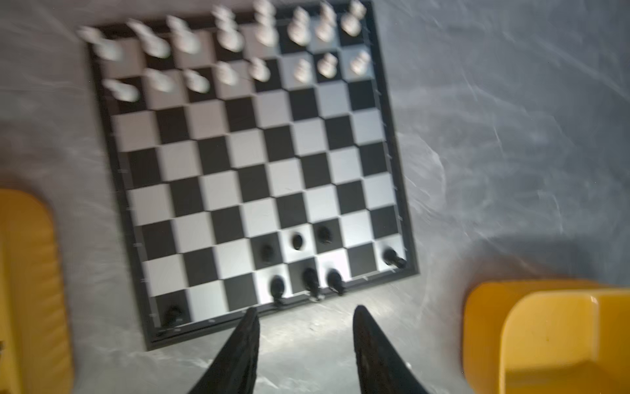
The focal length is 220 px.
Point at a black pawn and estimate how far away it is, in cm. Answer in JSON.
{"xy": [390, 256], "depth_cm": 26.2}
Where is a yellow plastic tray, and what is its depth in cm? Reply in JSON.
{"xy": [548, 338], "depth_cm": 31.7}
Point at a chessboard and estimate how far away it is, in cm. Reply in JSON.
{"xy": [257, 175], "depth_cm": 24.6}
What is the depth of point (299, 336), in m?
0.274
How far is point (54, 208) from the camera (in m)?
0.239
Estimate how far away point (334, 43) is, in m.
0.258
